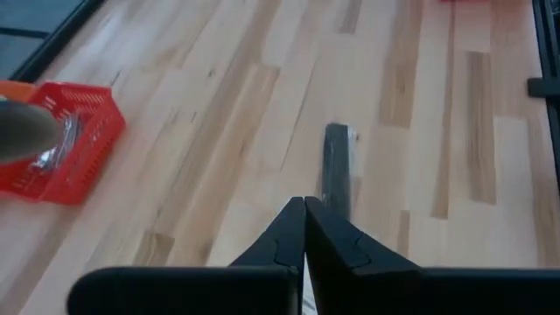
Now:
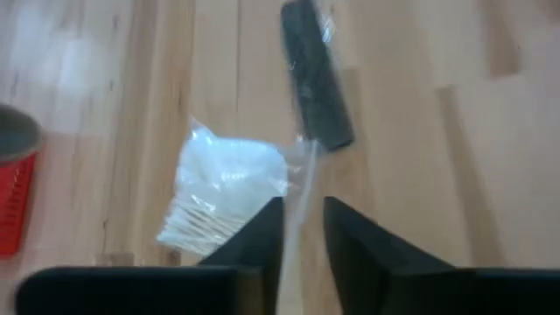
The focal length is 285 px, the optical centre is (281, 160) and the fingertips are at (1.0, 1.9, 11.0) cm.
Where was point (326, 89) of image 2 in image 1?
[341, 183]
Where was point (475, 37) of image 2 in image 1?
[430, 188]
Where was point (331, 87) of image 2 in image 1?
[343, 184]
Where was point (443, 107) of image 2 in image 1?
[400, 225]
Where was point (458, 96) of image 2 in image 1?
[410, 221]
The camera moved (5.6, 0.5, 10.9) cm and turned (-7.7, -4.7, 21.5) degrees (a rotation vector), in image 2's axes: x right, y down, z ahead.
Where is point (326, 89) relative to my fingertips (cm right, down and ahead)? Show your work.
Match in image 1: (341, 183)
Lens distortion: small
With the camera's turn undone = (341, 183) rotated by (7.7, 4.7, -21.5) degrees = (363, 117)
Shift in x = 363 - 326 = 37 px
Pixels from centre = 363 - 281 = 82 px
Depth = (focal length * move right - pixels from centre * move ahead) / shift = (285 * 5.6 - 82 * 10.9) / 37 = (1596 - 893.8) / 37 = 702.2 / 37 = 19.0 cm
Right of the camera = (x - centre x) * depth / focal length = (326 - 281) * 19.0 / 285 = 3.0 cm
Down from the camera = (y - centre y) * depth / focal length = (89 - 160) * 19.0 / 285 = -4.7 cm
From the fingertips = (right, down, depth) - fingertips = (3.0, -4.7, 19.0) - (1.0, 1.9, 11.0) = (2.0, -6.6, 8.0) cm
Between the fingers? no
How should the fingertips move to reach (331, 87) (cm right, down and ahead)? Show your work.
Match in image 1: (343, 184)
Lens distortion: small
With the camera's turn undone = (343, 184) rotated by (7.7, 4.7, -21.5) degrees = (365, 117)
Shift in x = 365 - 331 = 34 px
Pixels from centre = 365 - 281 = 84 px
Depth = (focal length * move right - pixels from centre * move ahead) / shift = (285 * 5.6 - 84 * 10.9) / 34 = (1596 - 915.6) / 34 = 680.4 / 34 = 20.0 cm
Right of the camera = (x - centre x) * depth / focal length = (331 - 281) * 20.0 / 285 = 3.5 cm
Down from the camera = (y - centre y) * depth / focal length = (87 - 160) * 20.0 / 285 = -5.1 cm
From the fingertips = (right, down, depth) - fingertips = (3.5, -5.1, 20.0) - (1.0, 1.9, 11.0) = (2.5, -7.0, 9.0) cm
Between the fingers? no
